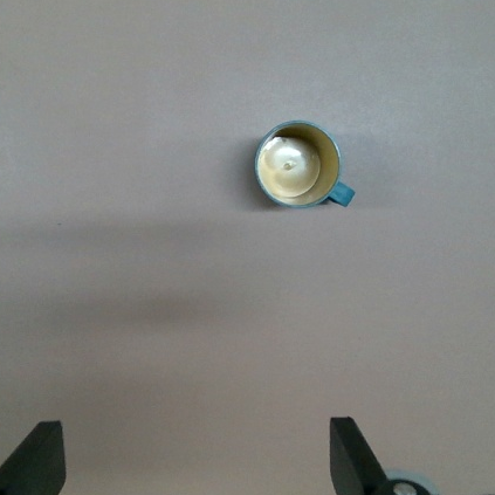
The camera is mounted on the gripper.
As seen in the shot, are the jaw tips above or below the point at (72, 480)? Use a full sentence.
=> The jaw tips appear above the point at (72, 480) in the shot.
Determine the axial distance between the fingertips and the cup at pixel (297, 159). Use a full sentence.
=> The remaining forward travel before the fingers are even with the cup at pixel (297, 159) is 14.6 inches.
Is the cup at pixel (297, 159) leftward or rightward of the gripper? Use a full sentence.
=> With the gripper as reference, the cup at pixel (297, 159) sits to the right.
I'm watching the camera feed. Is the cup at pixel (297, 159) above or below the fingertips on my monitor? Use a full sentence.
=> The cup at pixel (297, 159) appears above the fingertips in the camera image.
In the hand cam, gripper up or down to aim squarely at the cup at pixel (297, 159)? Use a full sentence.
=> To face the cup at pixel (297, 159) head-on, the arm should shift in its camera frame up.
